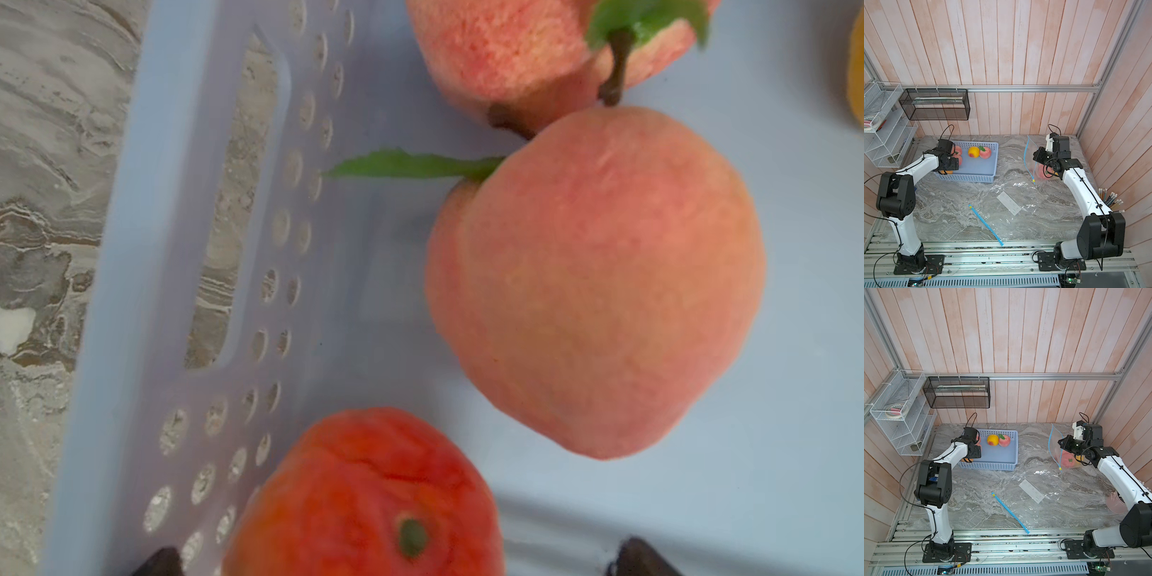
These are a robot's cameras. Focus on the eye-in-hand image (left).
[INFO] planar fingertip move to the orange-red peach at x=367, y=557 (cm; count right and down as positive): [-0.7, -0.6]
